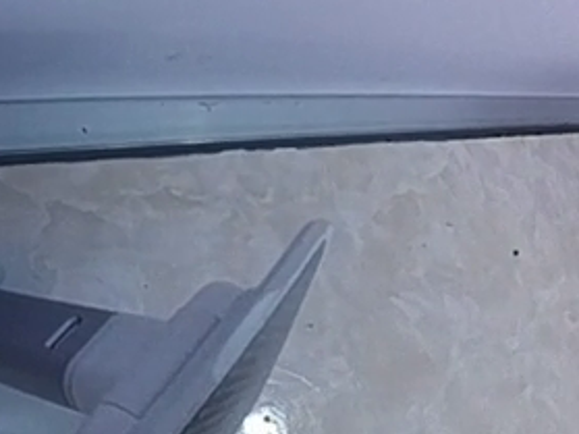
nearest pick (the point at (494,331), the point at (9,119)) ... the point at (9,119)
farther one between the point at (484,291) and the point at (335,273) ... the point at (484,291)
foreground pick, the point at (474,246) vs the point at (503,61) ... the point at (474,246)
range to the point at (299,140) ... 30.0 centimeters
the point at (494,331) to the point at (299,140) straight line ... 11.8 centimeters
